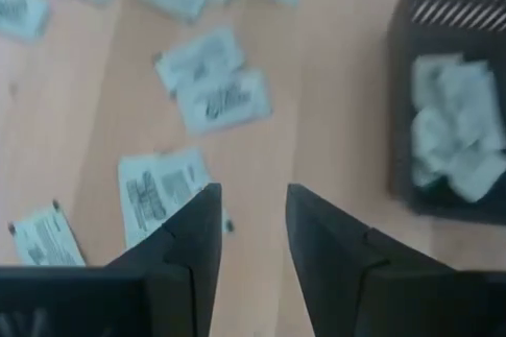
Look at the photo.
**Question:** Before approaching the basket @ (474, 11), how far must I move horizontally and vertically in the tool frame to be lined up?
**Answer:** Right 164 millimetres, then up 67 millimetres.

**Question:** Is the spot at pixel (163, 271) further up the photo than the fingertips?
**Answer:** No.

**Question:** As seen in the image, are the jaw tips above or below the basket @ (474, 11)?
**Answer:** Below.

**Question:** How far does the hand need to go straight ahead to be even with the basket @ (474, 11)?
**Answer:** 153 millimetres.

